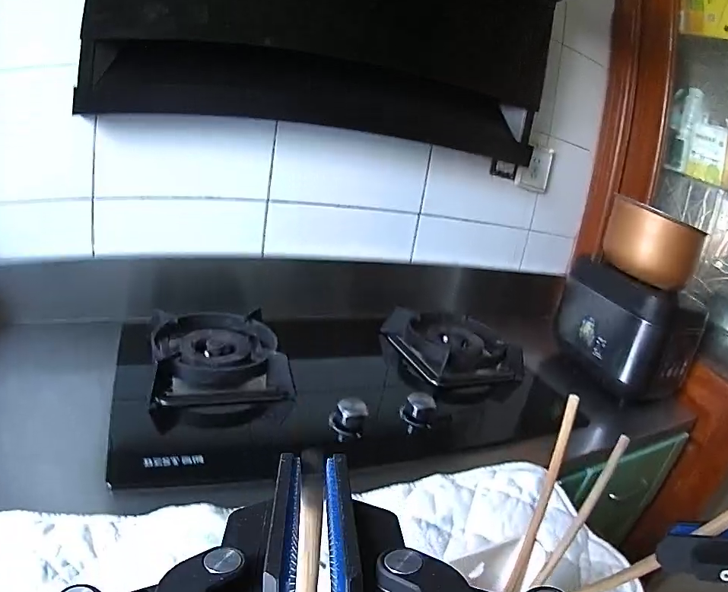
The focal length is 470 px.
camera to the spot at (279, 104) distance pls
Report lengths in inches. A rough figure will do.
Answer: 29 inches
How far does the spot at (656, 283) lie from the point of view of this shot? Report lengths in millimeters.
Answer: 797 millimeters
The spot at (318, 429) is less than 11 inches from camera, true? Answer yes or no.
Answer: no
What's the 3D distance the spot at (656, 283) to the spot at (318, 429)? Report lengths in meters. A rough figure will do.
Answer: 0.70 meters
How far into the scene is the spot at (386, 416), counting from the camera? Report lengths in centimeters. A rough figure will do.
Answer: 66 centimeters
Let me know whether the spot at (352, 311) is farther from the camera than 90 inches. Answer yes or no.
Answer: no
